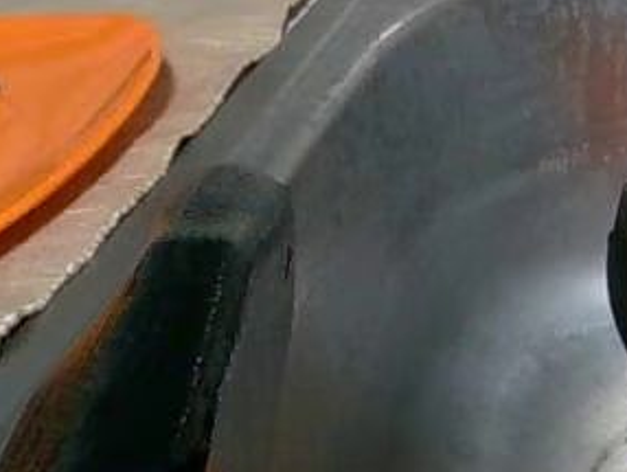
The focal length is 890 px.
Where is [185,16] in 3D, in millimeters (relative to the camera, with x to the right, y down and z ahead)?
(-50, -86, 342)

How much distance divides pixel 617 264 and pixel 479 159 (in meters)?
0.256

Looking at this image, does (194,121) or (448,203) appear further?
(448,203)

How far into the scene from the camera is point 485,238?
370 mm

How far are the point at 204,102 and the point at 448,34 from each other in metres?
0.110

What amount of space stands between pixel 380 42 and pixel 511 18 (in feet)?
0.220

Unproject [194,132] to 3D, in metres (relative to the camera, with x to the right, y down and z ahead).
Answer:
(-0.034, -0.030, 0.258)

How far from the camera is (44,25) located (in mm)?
327

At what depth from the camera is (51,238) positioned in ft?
0.709

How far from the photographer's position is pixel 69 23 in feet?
1.061

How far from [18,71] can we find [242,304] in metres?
0.256

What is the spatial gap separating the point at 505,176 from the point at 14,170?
20.4cm

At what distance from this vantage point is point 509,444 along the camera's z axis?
36.3 cm

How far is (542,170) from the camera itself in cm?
37.4

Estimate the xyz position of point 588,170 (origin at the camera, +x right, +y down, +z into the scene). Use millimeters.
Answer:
(121, -29, 378)

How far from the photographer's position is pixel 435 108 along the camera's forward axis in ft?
1.079

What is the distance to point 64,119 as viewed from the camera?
0.263m

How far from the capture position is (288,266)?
105 millimetres

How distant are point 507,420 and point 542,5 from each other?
17.1 centimetres

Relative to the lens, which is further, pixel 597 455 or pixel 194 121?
pixel 597 455
